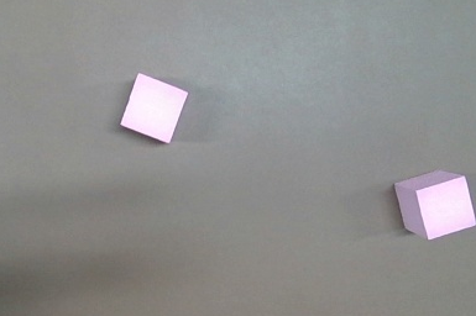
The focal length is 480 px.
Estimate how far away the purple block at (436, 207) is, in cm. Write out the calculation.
Actual size ≈ 7.6 cm
Opposite edges: (428, 174), (443, 235)
Apparent size = √((443 - 428)² + (235 - 174)²) = 63 px
Depth = focal length · actual size / apparent size = 480 · 7.6 / 63 = 57.9 cm
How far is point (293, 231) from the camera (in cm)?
61.8
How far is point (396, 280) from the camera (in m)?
0.63
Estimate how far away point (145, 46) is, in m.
0.58
